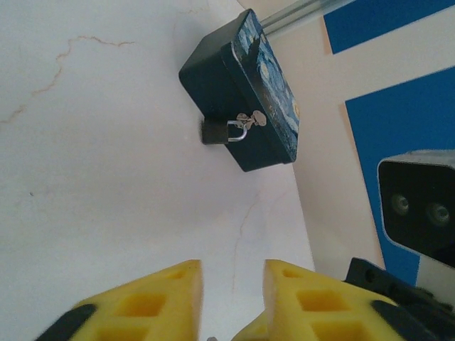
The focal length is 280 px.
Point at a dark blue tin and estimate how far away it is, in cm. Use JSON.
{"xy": [249, 93], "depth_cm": 30.5}
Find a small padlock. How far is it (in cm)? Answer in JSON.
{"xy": [215, 132], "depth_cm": 32.6}
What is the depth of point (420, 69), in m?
0.543
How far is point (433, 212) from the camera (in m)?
0.108
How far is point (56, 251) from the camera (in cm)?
16.9
